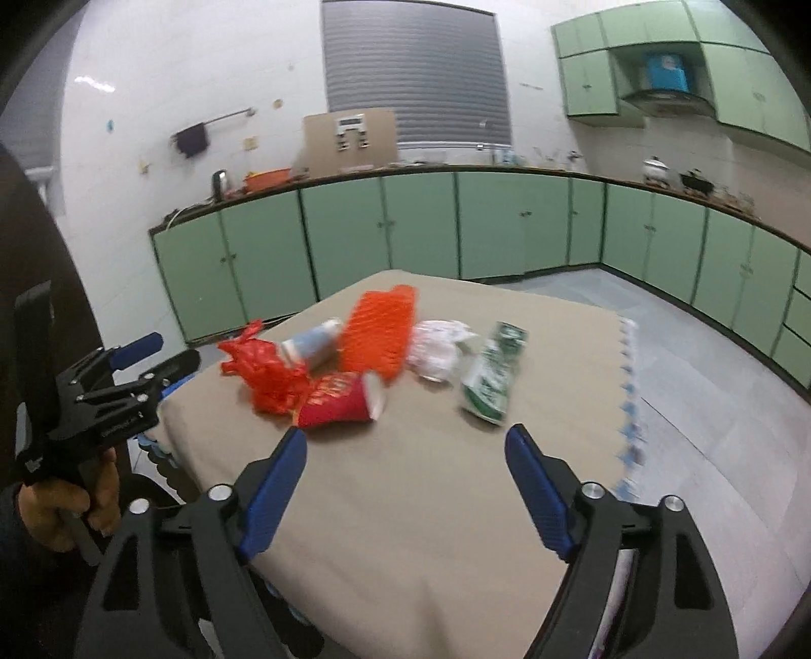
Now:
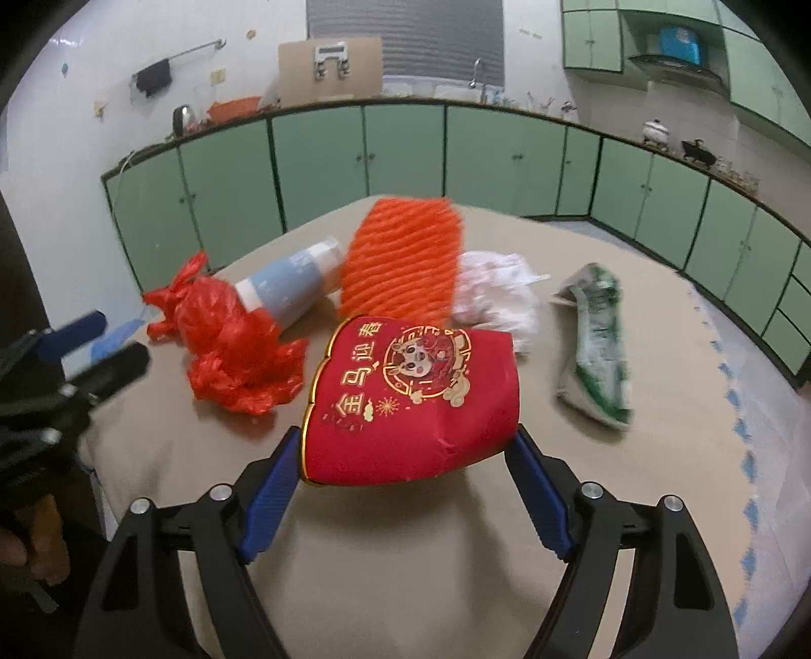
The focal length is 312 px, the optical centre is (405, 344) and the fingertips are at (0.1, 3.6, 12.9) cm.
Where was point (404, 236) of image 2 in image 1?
[379, 315]
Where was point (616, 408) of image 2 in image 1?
[494, 412]
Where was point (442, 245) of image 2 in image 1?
[402, 320]
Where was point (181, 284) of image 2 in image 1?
[245, 340]
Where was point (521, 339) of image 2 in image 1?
[440, 373]
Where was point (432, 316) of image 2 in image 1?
[392, 362]
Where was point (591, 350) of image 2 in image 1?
[480, 377]
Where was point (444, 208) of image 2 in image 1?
[404, 297]
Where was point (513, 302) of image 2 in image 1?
[440, 352]
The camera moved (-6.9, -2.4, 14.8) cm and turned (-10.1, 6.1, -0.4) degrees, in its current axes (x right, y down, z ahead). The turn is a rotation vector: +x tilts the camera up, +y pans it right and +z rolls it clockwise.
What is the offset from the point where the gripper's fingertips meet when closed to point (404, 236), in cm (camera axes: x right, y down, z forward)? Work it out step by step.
In image 1: (379, 315)
Lens distortion: small
Without the rotation = (379, 315) rotated by (10.1, -6.1, 0.4) degrees = (344, 257)
Parallax in x = 344 - 404 = -60 px
Pixels from centre = 344 - 405 = -61 px
Depth = (focal length · move right - pixels from centre · move ahead) / parallax = (312 · (-6.9) - (-61) · 14.8) / (-60) = (-2152.8 - (-902.8)) / (-60) = -1250 / (-60) = 20.8 cm
Right of the camera ≈ -0.1 cm
Down from the camera ≈ -7.5 cm
From the fingertips = (right, down, depth) - fingertips = (-0.1, -7.5, 20.8) - (0.1, 3.6, 12.9) = (-0.2, -11.1, 7.9) cm
Between the fingers? no
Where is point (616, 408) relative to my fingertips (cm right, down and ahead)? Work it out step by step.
In image 1: (494, 412)
Lens distortion: too large to triangulate
Depth ≈ 14.5 cm
Right of the camera ≈ 12.0 cm
Down from the camera ≈ 3.7 cm
From the fingertips = (right, down, depth) - fingertips = (12.0, 3.7, 14.5) - (0.1, 3.6, 12.9) = (11.9, 0.1, 1.6) cm
Between the fingers? no
